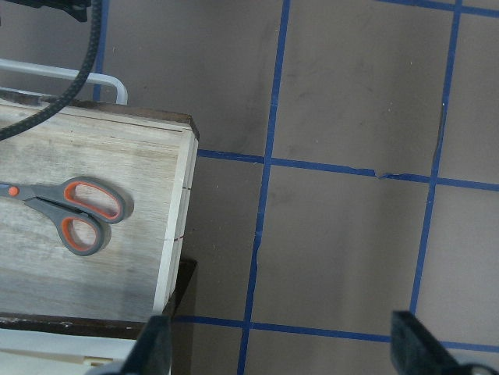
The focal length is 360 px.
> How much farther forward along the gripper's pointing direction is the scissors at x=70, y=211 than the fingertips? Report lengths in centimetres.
approximately 22.2cm
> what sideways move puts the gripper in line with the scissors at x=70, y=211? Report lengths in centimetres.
left 20.5cm
